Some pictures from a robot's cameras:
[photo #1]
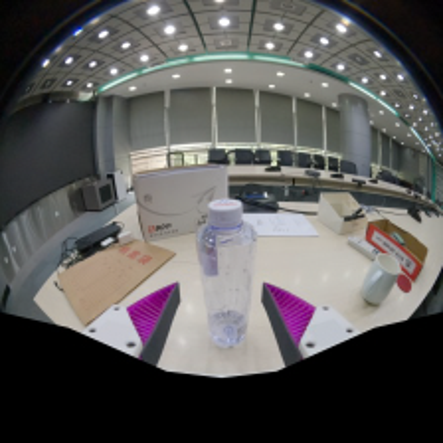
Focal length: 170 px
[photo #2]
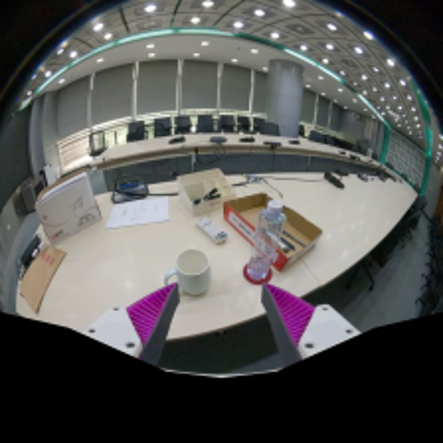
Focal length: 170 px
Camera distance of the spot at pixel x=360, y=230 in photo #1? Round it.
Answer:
0.6 m.
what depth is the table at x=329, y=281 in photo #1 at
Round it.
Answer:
0.3 m.
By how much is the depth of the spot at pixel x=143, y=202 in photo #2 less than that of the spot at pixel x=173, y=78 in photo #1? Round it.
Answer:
2.3 m.
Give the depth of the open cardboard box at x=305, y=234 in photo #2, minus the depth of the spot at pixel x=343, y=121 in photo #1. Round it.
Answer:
-2.6 m.
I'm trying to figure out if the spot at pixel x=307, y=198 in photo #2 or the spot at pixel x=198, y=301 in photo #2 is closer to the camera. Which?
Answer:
The spot at pixel x=198, y=301 in photo #2.
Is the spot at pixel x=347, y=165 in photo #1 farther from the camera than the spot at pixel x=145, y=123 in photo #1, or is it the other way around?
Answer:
The spot at pixel x=145, y=123 in photo #1.
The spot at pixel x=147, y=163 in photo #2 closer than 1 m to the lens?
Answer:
No.
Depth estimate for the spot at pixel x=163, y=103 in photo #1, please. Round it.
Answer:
4.0 m.
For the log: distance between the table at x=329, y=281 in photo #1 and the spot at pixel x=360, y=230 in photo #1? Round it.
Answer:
0.4 m.
